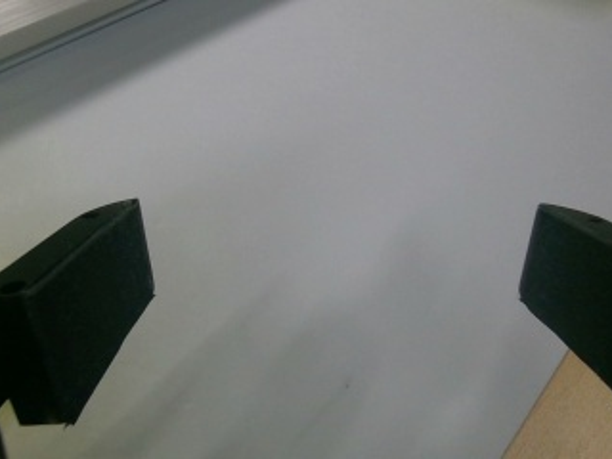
What's the camera's distance to the point at (8, 194)?
Answer: 16 centimeters
In this picture, how far from the camera is the point at (536, 27)?
Answer: 23 centimeters
how far away is the point at (121, 377) from the camera in this shot
Answer: 12 centimeters
whether the point at (173, 282) is farther from the viewer than the point at (576, 270)
True or false?
Answer: true
